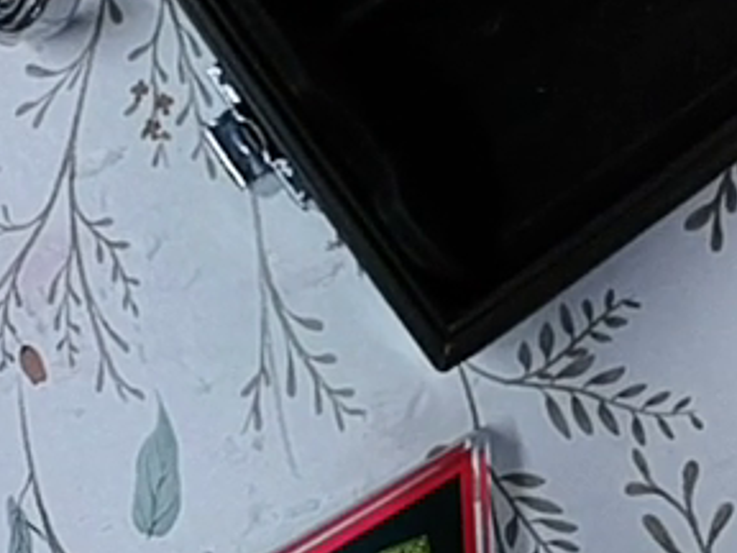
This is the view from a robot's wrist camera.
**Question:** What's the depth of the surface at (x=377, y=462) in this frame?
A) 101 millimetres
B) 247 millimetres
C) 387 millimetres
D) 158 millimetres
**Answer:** D

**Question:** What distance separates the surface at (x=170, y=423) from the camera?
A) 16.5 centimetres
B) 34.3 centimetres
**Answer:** A

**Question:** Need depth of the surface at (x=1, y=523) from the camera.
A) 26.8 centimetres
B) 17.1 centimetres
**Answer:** B

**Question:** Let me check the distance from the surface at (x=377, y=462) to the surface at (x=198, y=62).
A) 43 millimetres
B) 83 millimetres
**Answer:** B

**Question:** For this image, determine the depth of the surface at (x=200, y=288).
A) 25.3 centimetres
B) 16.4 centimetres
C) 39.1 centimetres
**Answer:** B

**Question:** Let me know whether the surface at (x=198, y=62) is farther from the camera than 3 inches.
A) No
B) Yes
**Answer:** B

